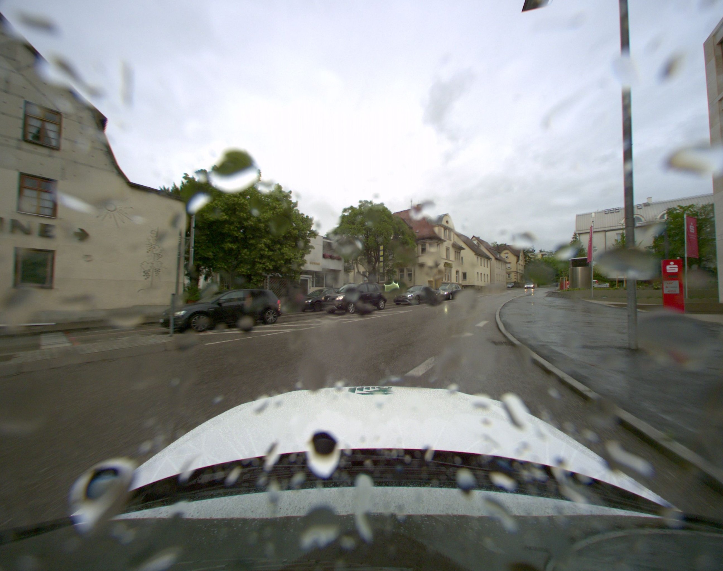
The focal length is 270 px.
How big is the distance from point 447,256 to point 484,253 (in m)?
15.8

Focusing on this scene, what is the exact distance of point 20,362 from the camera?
4729 mm

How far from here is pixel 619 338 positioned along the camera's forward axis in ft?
20.7

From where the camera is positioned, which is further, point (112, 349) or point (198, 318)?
point (198, 318)

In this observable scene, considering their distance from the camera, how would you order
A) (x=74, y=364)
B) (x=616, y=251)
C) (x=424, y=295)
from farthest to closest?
(x=616, y=251)
(x=424, y=295)
(x=74, y=364)

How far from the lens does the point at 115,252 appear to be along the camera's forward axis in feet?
43.3

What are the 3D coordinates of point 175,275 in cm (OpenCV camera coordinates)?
(-1059, -44, 1499)

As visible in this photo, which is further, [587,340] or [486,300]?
[486,300]

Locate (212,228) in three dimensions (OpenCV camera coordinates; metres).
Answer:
(-10.35, -3.65, 18.16)

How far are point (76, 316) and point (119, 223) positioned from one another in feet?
15.1

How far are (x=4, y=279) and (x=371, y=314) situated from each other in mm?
14743

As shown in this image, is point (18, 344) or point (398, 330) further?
point (18, 344)

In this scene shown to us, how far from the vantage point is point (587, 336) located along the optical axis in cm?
667

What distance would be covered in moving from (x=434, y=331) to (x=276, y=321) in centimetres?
638

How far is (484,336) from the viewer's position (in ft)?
24.5

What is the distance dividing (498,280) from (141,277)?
65307 millimetres

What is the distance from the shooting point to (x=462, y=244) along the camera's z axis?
53341 millimetres

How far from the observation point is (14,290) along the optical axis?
10.8m

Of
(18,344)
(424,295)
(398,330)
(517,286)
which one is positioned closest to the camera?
(398,330)

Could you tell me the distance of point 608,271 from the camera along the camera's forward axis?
48.0m

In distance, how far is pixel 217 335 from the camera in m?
7.89

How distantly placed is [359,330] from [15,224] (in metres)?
14.7

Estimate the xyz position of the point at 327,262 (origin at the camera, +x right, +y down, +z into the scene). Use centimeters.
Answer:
(-456, -246, 3149)
